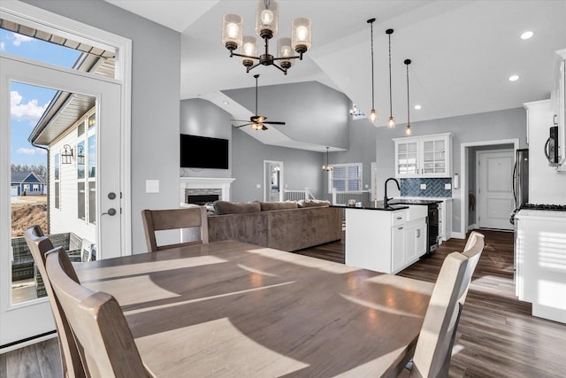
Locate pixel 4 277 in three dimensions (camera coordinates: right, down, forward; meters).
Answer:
(-1.97, 0.63, 2.12)

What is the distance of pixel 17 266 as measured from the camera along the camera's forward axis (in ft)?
7.17

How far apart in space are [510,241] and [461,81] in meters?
3.42

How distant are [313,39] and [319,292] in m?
3.74

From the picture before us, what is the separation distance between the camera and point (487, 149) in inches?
305

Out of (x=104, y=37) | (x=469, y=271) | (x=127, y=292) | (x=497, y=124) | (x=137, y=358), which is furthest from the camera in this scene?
(x=497, y=124)

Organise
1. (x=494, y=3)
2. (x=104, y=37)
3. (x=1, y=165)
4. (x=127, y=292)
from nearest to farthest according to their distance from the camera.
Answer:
(x=127, y=292)
(x=1, y=165)
(x=104, y=37)
(x=494, y=3)

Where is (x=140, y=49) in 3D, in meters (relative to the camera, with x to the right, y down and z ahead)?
(-1.35, -1.32, 2.82)

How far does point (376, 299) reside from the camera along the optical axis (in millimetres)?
949

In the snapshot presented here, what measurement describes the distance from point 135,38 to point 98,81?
1.92 feet

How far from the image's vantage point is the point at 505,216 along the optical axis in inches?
296

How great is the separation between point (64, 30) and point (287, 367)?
3.02m

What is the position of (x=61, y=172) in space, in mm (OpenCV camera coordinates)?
(-1774, -135, 2393)

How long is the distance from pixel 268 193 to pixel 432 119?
18.5 ft

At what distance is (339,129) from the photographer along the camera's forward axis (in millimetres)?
11422

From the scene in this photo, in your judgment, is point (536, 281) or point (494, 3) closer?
point (536, 281)

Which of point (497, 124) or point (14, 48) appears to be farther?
point (497, 124)

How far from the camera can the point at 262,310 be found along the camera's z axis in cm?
87

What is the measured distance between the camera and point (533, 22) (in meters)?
4.02

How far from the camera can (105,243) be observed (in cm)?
258

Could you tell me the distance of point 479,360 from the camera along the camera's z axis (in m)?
2.00

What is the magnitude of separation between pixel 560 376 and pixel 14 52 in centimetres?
423

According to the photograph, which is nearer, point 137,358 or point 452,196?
point 137,358
